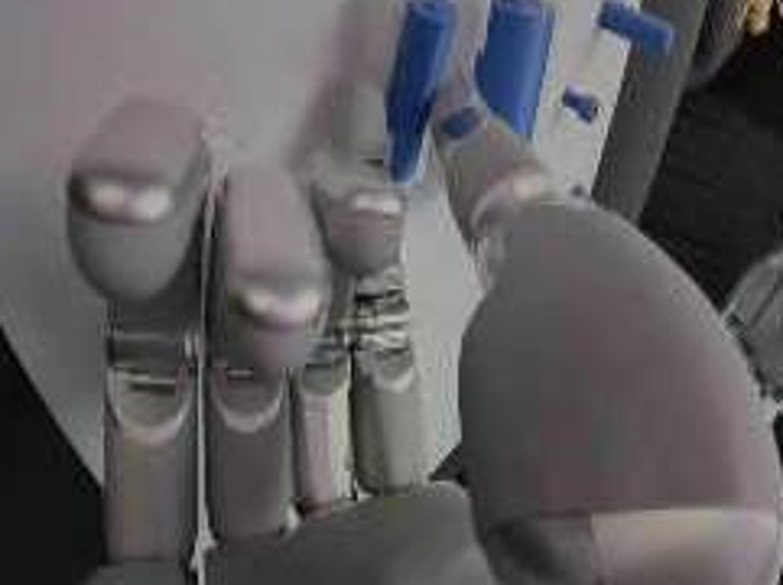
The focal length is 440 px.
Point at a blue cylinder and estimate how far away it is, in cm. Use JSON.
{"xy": [514, 60], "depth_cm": 13.0}
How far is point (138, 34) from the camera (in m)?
0.08
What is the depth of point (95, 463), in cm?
10.5
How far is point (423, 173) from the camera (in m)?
0.17
